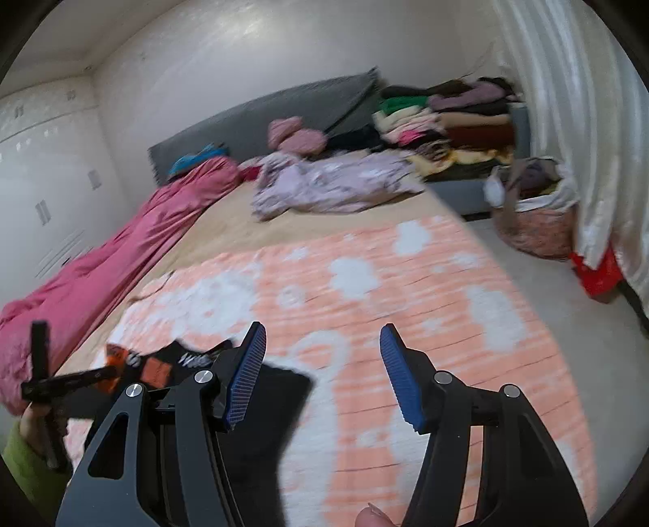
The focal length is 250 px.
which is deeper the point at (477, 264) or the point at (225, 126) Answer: The point at (225, 126).
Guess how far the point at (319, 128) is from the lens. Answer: 5.5 feet.
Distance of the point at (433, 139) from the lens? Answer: 4.1 feet.
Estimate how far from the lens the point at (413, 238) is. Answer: 1.8 feet.
